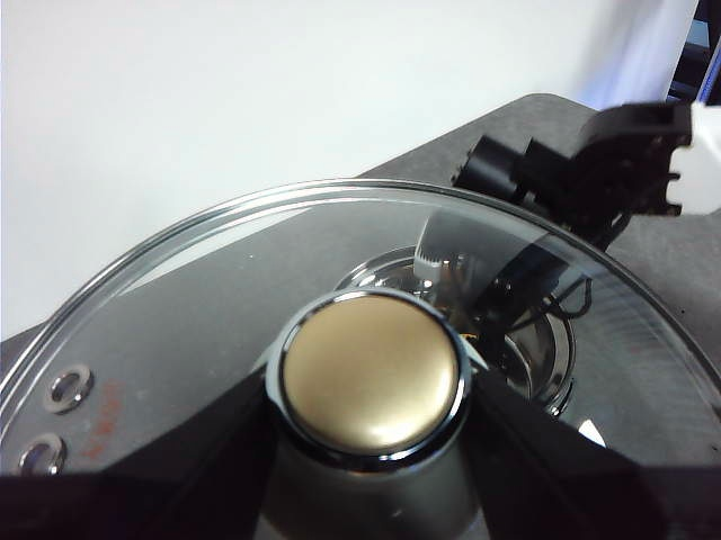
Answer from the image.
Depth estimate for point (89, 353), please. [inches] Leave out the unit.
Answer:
7.0
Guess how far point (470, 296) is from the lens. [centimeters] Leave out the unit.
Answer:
23.2
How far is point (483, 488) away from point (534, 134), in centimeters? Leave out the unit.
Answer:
98.9
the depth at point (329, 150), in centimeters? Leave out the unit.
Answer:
86.2
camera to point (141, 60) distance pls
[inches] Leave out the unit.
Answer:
23.6
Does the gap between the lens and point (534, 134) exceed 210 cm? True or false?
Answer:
false
